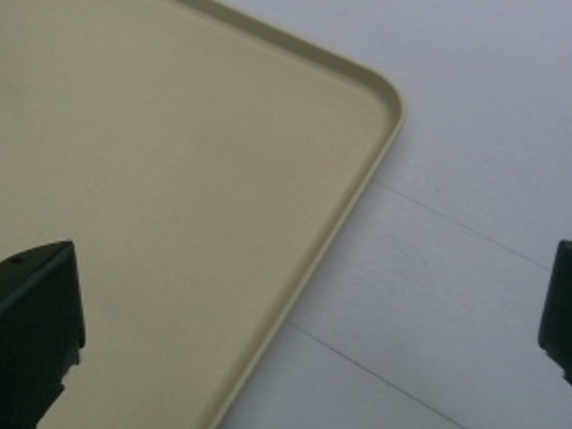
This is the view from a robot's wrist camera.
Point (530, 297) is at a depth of 0.234 meters.
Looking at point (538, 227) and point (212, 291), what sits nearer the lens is point (212, 291).
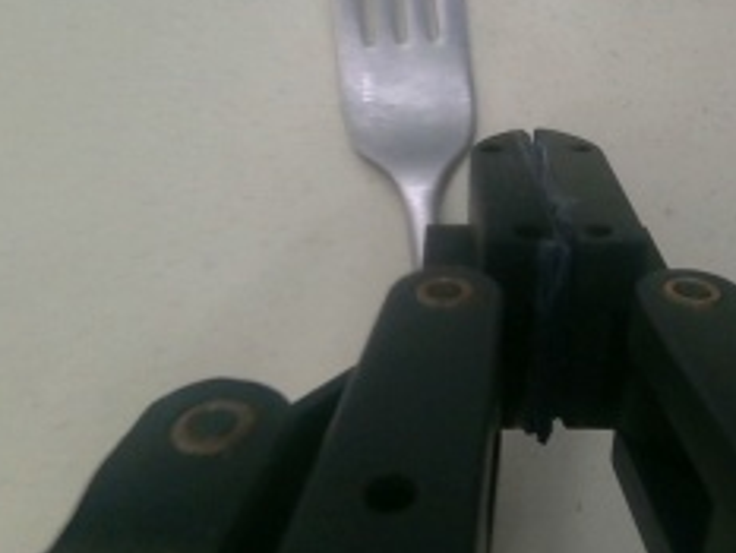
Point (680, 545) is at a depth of 0.069 meters.
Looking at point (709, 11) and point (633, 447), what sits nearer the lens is point (633, 447).
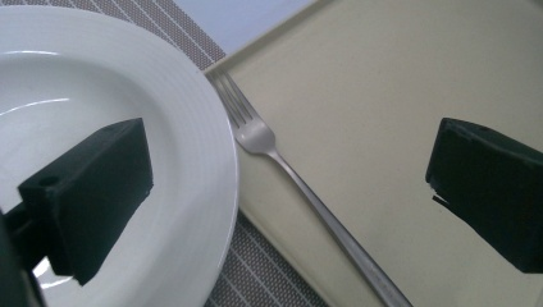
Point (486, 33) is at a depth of 0.264 meters.
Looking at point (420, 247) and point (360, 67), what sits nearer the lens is point (420, 247).
